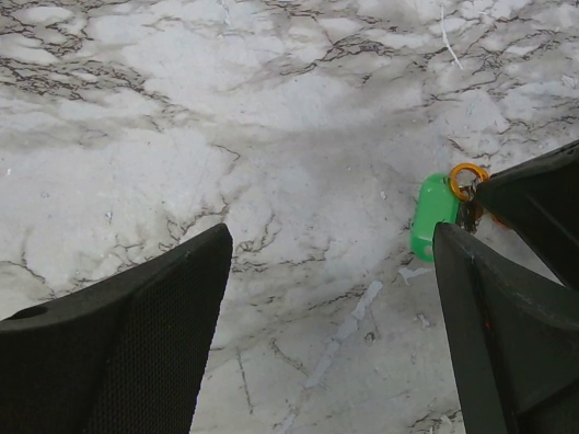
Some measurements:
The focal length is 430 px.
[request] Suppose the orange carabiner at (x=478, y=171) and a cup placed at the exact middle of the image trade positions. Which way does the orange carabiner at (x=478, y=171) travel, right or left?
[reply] left
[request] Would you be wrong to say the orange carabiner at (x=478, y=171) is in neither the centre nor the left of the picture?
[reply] no
